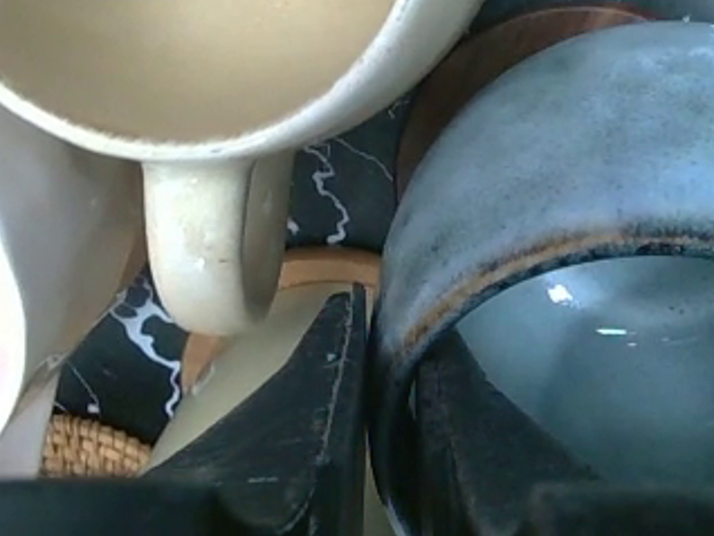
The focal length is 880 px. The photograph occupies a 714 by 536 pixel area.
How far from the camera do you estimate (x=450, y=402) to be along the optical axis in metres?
0.096

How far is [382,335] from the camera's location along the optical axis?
0.121 m

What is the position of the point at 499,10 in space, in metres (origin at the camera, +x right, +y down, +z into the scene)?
(0.034, -0.061, 0.204)

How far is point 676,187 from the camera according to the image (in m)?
0.102

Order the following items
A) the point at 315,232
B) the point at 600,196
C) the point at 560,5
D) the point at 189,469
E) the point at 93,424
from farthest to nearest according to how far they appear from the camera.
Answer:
the point at 93,424 → the point at 315,232 → the point at 560,5 → the point at 600,196 → the point at 189,469

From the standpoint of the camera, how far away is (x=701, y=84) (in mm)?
113

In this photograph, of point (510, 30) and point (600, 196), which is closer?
point (600, 196)

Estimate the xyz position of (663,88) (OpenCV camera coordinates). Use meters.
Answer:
(0.041, -0.024, 0.114)

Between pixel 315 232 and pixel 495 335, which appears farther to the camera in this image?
pixel 315 232

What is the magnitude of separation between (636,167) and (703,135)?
1.0 cm

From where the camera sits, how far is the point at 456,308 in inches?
4.31

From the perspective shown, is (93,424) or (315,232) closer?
(315,232)

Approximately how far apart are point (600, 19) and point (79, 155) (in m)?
0.116

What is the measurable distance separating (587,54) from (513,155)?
0.90 inches

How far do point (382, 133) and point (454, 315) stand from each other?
0.393ft

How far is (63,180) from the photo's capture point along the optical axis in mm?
158

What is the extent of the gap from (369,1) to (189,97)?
1.96 inches

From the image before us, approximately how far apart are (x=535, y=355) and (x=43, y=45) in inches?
4.05

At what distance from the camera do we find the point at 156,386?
271 mm

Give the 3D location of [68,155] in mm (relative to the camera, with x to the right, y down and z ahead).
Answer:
(-51, -20, 159)

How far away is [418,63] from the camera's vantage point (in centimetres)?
13.1

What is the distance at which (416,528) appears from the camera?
0.138ft

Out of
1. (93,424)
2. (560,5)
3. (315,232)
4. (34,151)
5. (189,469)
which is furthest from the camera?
(93,424)
